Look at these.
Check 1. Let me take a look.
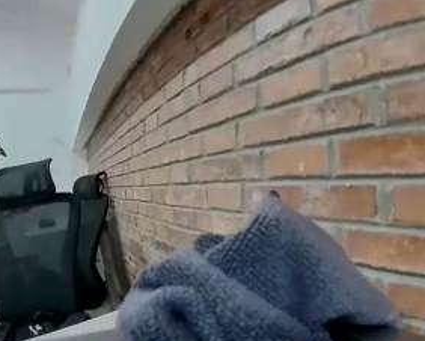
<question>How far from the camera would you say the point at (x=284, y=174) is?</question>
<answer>334 mm</answer>
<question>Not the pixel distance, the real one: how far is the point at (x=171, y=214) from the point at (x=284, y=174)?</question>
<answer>443 mm</answer>
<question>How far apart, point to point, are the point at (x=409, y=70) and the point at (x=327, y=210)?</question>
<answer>201 mm</answer>
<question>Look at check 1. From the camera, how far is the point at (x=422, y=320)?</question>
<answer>161 mm</answer>
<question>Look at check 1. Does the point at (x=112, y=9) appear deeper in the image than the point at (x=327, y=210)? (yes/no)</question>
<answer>yes</answer>
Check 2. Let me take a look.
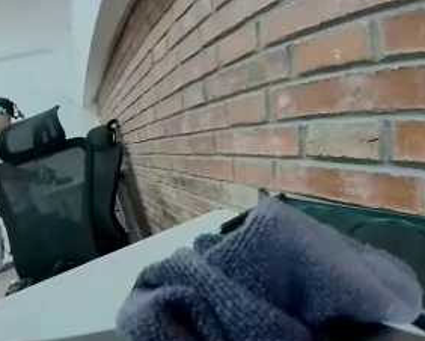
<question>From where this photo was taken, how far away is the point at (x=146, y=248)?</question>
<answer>434 mm</answer>
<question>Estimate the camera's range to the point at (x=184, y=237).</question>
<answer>448 mm</answer>
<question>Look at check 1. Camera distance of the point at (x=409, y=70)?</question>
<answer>182 mm</answer>
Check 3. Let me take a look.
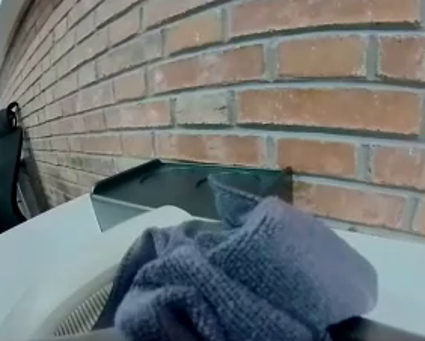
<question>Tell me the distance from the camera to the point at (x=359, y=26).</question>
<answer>192 mm</answer>
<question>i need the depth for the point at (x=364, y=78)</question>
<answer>206 mm</answer>
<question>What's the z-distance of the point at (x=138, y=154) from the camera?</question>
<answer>501 mm</answer>
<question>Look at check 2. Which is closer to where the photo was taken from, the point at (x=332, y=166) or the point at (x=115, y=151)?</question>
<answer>the point at (x=332, y=166)</answer>
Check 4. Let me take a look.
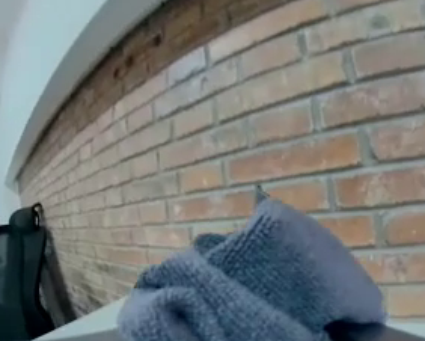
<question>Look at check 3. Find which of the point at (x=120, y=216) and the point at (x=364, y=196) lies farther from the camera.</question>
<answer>the point at (x=120, y=216)</answer>
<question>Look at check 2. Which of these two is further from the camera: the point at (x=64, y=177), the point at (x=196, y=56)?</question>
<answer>the point at (x=64, y=177)</answer>
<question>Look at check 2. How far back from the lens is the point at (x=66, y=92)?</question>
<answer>2429 mm</answer>
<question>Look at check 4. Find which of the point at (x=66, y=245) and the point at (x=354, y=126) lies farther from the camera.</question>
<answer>the point at (x=66, y=245)</answer>
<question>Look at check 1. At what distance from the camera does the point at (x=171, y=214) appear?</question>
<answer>687 mm</answer>
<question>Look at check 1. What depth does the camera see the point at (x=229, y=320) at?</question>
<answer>63 mm</answer>
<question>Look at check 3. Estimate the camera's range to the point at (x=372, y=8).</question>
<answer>178 mm</answer>
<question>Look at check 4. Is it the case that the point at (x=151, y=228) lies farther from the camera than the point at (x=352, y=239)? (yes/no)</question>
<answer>yes</answer>
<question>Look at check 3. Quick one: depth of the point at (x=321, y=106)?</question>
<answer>244 mm</answer>
